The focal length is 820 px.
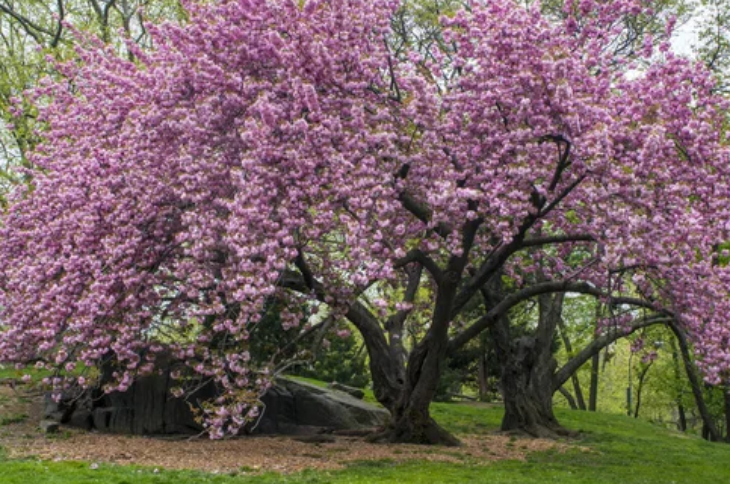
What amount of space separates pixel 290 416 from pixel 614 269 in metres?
11.1

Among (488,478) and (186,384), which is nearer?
(488,478)

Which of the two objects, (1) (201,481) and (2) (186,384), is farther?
(2) (186,384)

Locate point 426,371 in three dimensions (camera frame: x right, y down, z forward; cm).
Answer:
(152, 317, 2016)

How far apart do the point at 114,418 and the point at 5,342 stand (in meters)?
4.95

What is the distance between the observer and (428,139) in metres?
16.5

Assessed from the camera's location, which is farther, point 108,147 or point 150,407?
point 150,407

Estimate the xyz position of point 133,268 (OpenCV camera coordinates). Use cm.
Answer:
(-454, 52, 1631)

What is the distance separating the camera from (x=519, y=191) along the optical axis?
51.8 feet

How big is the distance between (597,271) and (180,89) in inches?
387

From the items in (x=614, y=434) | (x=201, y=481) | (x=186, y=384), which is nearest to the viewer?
(x=201, y=481)

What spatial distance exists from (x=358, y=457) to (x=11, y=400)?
39.2ft

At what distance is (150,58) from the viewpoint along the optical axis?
18274 mm

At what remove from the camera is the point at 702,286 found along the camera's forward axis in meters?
16.4

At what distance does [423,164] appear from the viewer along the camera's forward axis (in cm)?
1680

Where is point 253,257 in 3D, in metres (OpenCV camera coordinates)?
(-2.11, 0.30, 15.58)

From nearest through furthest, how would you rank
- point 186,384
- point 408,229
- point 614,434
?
point 408,229, point 186,384, point 614,434

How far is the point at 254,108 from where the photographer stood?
15296 mm

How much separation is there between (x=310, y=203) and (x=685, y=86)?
7.87 m

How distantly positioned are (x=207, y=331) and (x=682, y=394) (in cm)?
3526

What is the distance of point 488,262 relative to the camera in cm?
1871

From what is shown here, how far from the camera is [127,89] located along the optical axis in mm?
18031

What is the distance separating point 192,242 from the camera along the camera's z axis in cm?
1650
